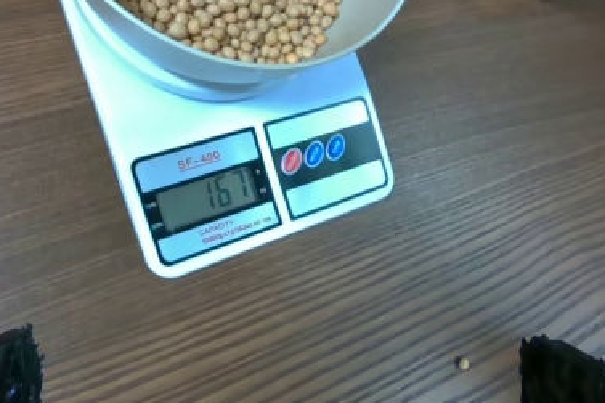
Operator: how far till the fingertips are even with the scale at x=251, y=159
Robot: 18.4 cm
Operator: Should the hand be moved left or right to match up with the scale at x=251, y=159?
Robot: Left
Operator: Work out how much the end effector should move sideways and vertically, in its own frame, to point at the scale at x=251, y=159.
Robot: Left 2.3 cm and down 4.2 cm
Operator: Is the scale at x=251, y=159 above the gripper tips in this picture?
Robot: Yes
